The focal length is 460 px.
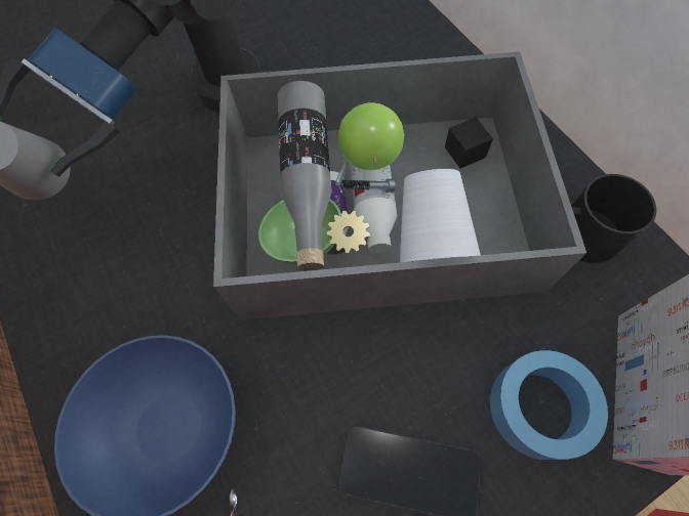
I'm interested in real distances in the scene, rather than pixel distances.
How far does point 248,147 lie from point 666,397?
2.009 ft

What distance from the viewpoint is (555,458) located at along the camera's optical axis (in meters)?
0.48

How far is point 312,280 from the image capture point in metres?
0.50

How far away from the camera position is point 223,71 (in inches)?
27.41

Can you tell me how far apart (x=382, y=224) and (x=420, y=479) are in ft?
0.99

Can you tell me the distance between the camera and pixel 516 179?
0.65 metres

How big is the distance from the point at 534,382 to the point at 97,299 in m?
0.57

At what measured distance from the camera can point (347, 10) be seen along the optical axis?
836 mm

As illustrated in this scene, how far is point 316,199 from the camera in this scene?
529 millimetres

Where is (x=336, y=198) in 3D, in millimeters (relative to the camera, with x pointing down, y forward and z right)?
(-80, 622, -11)

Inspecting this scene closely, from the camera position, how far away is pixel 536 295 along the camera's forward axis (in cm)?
60.2

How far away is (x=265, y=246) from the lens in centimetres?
57.2

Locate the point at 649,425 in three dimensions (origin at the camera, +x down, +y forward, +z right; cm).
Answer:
(16.9, 46.4, 30.8)

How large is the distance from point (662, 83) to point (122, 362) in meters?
0.83

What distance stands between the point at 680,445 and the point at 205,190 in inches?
24.95

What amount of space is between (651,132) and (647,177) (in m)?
0.08

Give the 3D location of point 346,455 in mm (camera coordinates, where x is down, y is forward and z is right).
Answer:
(222, 523, 1)

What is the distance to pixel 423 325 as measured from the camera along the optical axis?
59.1 centimetres
